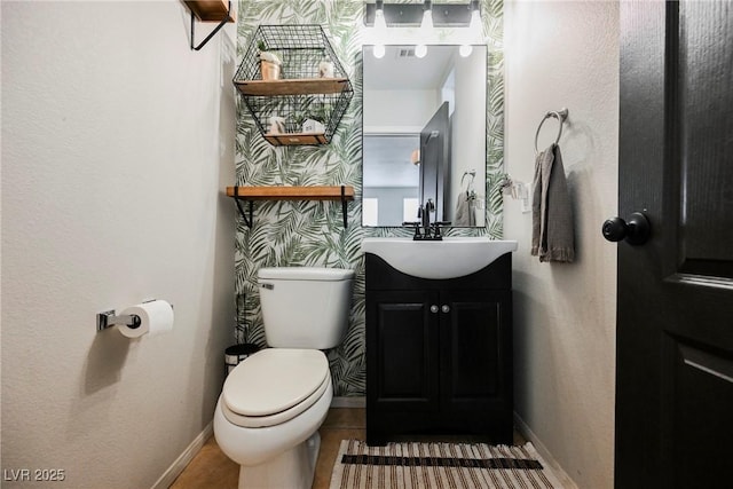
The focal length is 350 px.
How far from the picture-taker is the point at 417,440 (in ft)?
5.17

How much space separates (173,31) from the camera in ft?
4.36

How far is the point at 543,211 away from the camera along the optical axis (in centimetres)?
129

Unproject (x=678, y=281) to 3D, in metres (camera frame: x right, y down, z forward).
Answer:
(0.51, 0.06, 0.58)

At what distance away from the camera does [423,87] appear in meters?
1.95

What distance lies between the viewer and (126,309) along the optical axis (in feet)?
3.33

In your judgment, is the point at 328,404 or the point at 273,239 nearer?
the point at 328,404

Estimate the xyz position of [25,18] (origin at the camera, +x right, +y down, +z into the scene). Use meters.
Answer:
(-0.76, -0.50, 0.78)

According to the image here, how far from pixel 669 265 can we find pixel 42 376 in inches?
52.0

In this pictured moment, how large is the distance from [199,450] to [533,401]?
1467 millimetres

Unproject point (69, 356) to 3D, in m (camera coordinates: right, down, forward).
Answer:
(-0.75, 0.28, 0.89)

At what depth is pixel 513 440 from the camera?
1583mm

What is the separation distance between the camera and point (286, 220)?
195 cm

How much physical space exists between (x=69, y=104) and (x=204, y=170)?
699 mm

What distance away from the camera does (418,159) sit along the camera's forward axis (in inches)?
76.9

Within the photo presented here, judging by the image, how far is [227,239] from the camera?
1.85m

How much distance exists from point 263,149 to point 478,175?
3.93ft

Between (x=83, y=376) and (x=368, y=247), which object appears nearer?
(x=83, y=376)

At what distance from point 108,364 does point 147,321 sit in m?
0.16

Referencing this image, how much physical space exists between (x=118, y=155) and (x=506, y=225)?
1.71 meters

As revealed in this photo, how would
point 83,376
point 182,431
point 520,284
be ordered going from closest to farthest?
point 83,376
point 182,431
point 520,284

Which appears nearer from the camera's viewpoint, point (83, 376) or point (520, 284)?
point (83, 376)

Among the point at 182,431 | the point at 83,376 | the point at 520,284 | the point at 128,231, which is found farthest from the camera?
the point at 520,284
